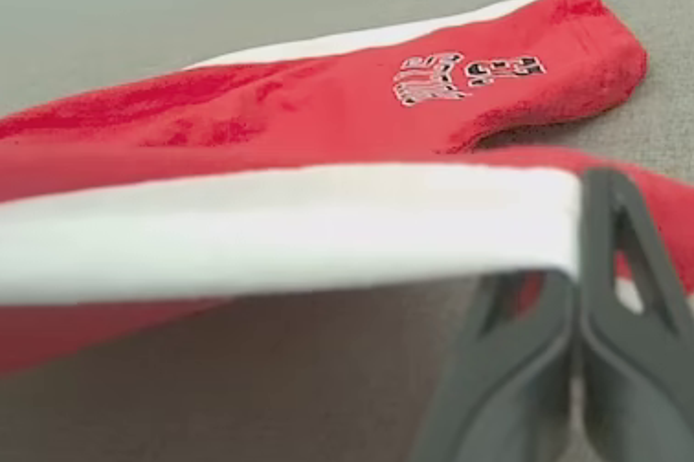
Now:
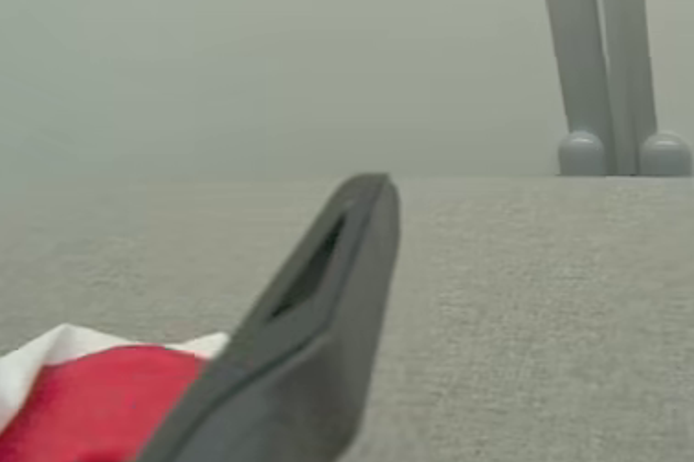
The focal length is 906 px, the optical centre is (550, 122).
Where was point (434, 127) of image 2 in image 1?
out of view
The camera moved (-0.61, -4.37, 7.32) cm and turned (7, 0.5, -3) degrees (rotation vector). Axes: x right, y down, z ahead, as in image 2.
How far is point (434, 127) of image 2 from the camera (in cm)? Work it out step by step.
Match in image 1: out of view, so can't triangulate
Estimated depth ≈ 77.3 cm
